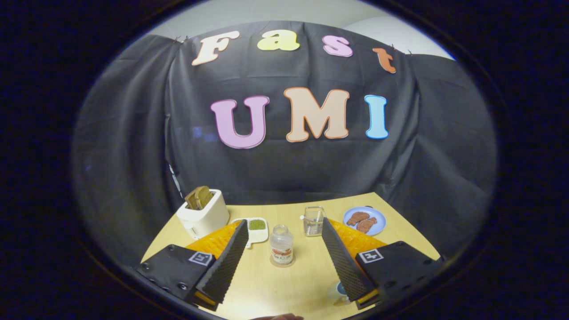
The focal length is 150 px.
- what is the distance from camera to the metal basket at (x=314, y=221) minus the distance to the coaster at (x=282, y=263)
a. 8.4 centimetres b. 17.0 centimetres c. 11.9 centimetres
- c
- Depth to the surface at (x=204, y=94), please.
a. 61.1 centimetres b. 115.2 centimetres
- a
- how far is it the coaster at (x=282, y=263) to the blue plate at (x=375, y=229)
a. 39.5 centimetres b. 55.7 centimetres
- a
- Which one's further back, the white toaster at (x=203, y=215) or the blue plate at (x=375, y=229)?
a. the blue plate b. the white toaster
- a
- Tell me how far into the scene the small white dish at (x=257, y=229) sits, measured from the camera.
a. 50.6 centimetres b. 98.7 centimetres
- a
